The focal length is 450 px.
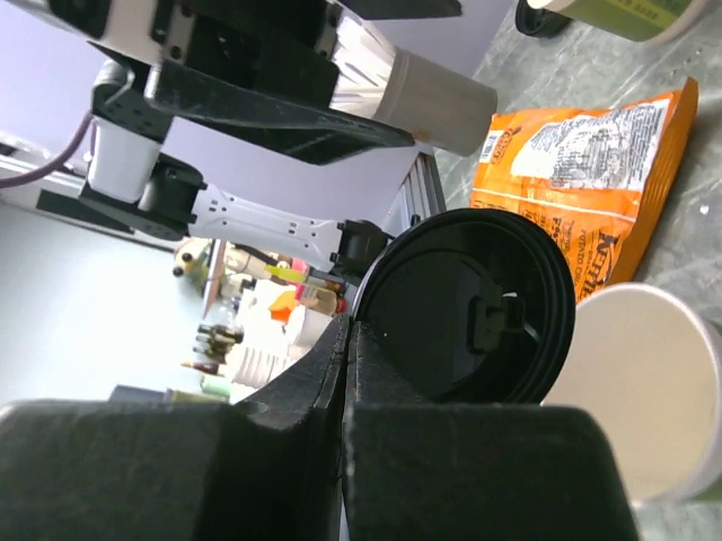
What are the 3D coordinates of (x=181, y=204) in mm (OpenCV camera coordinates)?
(-234, -79, 550)

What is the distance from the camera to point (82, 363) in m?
2.92

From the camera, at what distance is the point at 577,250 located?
0.36 m

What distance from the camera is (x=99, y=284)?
3.13 meters

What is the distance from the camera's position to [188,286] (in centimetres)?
329.5

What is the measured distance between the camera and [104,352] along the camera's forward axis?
2.98 meters

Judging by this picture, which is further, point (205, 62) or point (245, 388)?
point (245, 388)

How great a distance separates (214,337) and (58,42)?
2.36 m

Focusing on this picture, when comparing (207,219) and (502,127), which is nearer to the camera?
(502,127)

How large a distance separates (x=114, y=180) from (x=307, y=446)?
1.671ft

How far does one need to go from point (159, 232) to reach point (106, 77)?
276 millimetres

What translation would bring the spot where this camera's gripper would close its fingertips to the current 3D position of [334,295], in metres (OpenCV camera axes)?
(-0.087, 0.056, 1.030)

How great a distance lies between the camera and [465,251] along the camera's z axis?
0.16 m

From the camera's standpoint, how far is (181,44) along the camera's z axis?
209 millimetres

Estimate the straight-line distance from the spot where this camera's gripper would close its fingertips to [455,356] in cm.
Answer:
4.8

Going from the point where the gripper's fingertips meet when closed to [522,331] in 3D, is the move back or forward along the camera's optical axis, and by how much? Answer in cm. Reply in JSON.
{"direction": "forward", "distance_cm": 2.9}

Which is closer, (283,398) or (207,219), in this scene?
(283,398)

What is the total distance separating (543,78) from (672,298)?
0.42 metres

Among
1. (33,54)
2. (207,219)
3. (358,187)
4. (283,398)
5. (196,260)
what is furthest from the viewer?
(196,260)

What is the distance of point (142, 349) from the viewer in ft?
10.02

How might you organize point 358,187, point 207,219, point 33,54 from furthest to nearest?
point 358,187, point 33,54, point 207,219

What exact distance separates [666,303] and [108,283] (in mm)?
3579

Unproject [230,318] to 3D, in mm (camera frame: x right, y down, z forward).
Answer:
(-969, 354, 3104)

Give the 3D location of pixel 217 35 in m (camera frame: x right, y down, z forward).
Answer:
(-0.076, -0.117, 0.221)

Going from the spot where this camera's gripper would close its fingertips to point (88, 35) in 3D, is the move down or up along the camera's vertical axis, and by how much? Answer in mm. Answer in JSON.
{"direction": "up", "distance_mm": 119}

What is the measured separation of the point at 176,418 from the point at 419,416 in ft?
0.06

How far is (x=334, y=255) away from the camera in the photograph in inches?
24.07
